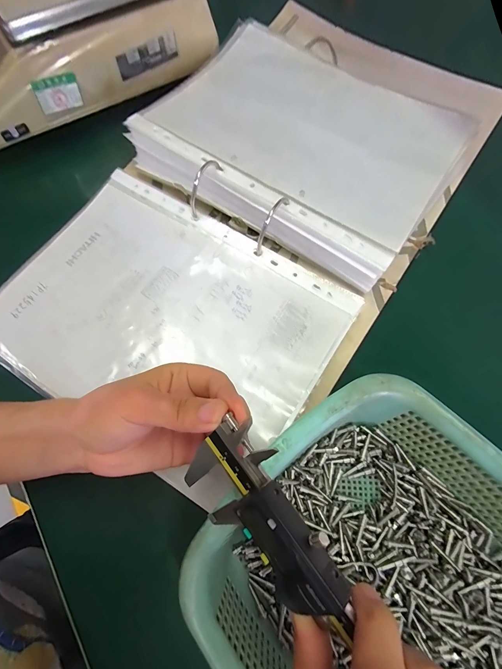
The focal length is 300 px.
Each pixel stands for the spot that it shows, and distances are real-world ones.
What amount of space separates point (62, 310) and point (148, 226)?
125mm

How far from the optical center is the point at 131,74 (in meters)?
0.394

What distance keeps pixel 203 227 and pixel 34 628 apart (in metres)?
0.378

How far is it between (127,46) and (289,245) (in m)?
0.288

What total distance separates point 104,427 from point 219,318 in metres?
0.164

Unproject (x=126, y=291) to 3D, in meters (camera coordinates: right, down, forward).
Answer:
(-0.128, -0.039, 0.302)

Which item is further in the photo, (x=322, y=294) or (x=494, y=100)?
(x=494, y=100)

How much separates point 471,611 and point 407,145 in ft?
1.419

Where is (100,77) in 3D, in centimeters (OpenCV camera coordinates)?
(-17.7, -29.0, 37.4)

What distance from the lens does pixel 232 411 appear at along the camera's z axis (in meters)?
0.155

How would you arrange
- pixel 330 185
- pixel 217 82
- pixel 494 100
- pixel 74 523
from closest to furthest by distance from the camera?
1. pixel 74 523
2. pixel 330 185
3. pixel 217 82
4. pixel 494 100

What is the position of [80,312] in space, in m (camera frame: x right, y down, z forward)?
(-0.170, -0.018, 0.287)

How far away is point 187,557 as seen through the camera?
0.554 feet

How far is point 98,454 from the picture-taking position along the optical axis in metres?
0.166

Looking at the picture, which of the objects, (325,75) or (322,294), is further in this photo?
(325,75)

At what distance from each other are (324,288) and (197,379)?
178 mm

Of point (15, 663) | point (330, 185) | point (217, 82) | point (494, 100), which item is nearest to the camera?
point (15, 663)

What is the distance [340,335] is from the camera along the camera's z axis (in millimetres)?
293

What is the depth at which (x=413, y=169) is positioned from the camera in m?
0.354

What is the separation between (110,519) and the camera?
256 millimetres

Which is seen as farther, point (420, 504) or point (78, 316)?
point (78, 316)

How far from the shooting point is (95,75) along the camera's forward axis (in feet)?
1.212

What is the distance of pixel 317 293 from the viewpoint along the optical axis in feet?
1.019
